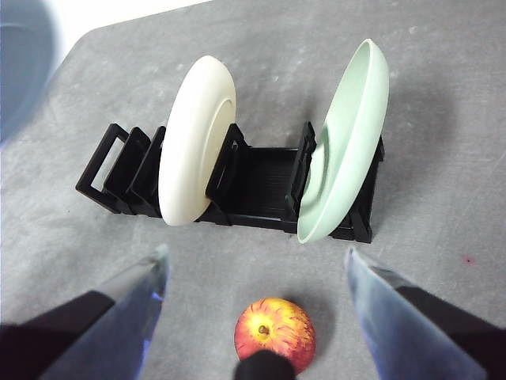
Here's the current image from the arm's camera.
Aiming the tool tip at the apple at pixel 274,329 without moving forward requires 1.4 cm to the right and 15.8 cm down.
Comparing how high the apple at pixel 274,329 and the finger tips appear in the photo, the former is lower.
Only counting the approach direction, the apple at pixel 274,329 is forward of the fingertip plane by 13.4 cm.
